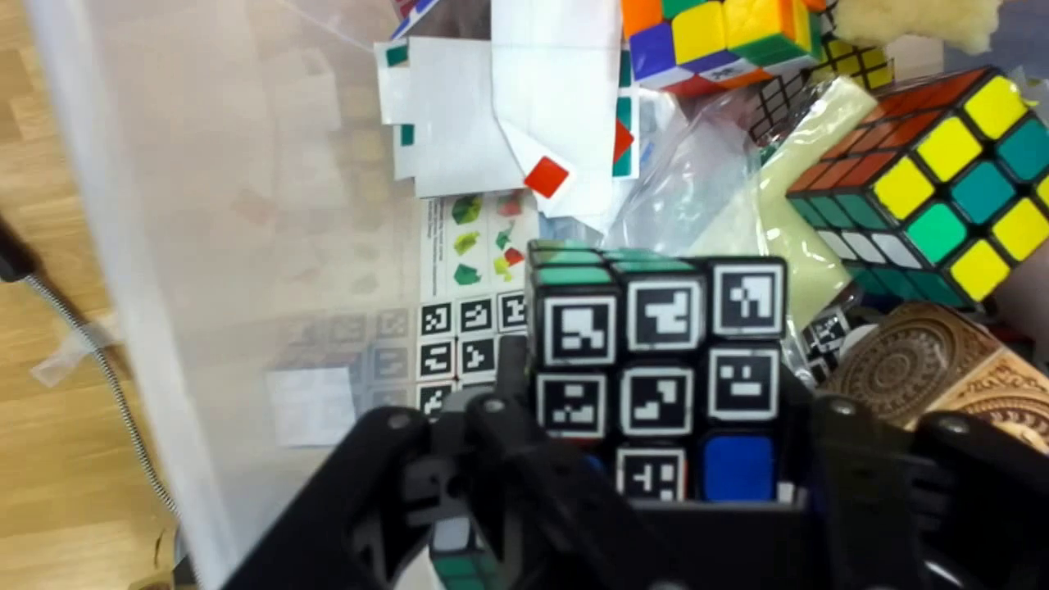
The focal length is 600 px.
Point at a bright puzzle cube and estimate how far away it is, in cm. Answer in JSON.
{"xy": [923, 197], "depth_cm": 18.9}
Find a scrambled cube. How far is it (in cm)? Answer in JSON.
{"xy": [711, 46], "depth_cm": 21.2}
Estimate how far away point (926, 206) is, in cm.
19.0
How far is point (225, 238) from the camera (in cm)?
13.1
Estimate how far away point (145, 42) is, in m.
0.112
